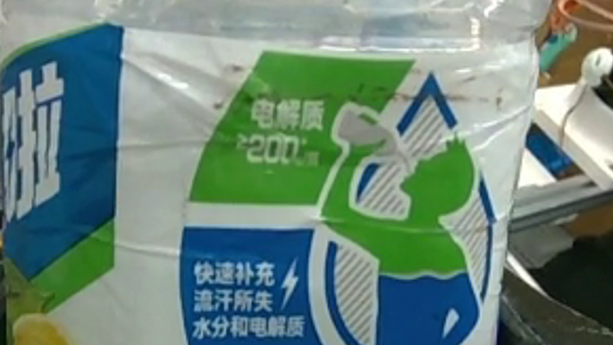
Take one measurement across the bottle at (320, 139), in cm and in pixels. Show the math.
Actual size ≈ 5.4 cm
Opposite edges: (5, 139), (523, 139)
Size in the image = 523 - 5 = 518 px
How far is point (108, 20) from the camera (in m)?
0.075
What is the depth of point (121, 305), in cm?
7.8
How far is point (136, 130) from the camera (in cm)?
7.5
